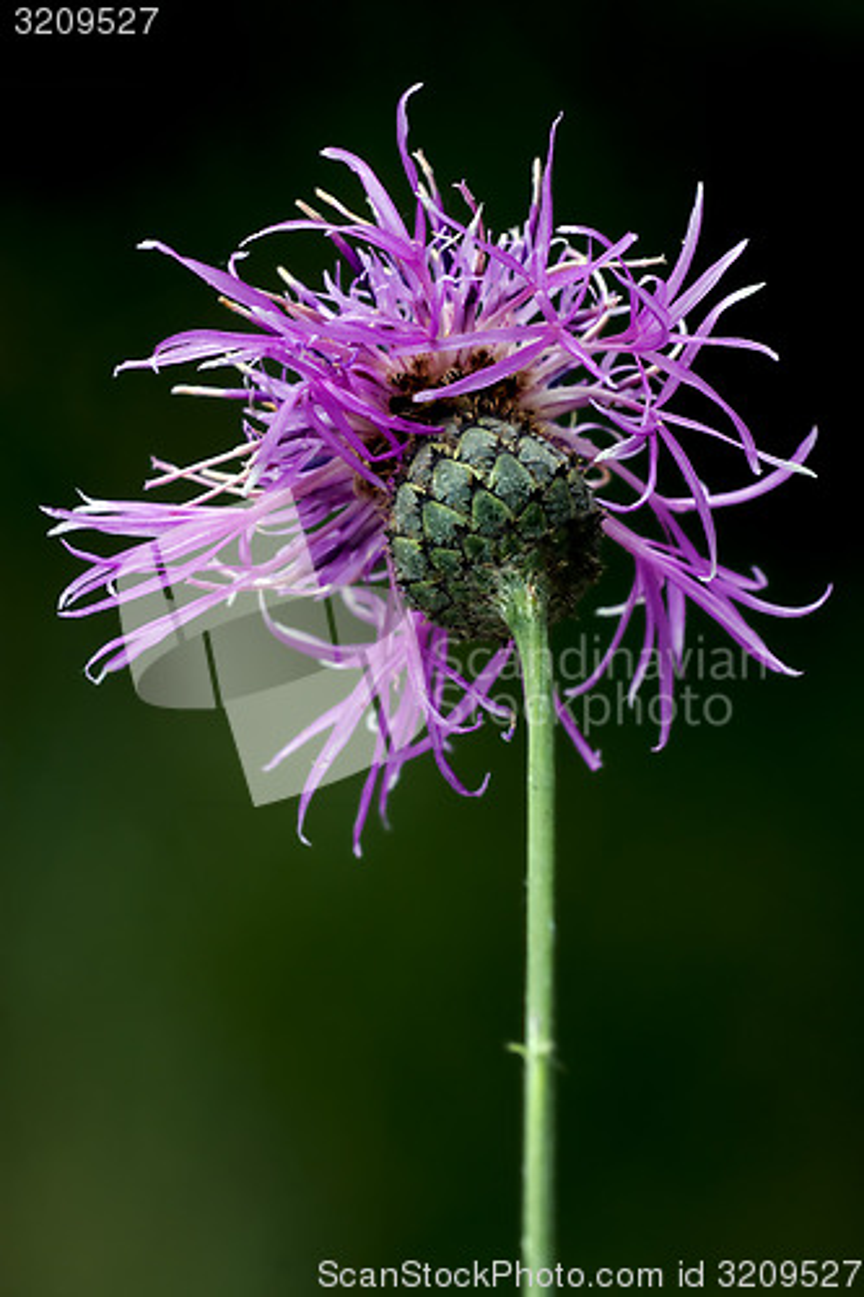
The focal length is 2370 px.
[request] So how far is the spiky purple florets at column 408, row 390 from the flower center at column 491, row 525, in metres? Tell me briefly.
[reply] Estimated: 0.013 m.
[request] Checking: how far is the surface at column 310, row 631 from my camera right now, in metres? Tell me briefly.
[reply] 0.185 m, roughly.
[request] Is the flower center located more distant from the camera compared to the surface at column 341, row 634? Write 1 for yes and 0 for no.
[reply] 0
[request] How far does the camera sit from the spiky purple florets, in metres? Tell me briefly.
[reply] Close to 0.163 m.
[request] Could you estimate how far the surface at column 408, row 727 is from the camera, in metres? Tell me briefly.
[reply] That's 0.175 m.
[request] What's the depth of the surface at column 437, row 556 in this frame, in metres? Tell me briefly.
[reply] Maybe 0.157 m.
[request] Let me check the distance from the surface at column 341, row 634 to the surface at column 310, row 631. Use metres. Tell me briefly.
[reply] approx 0.003 m
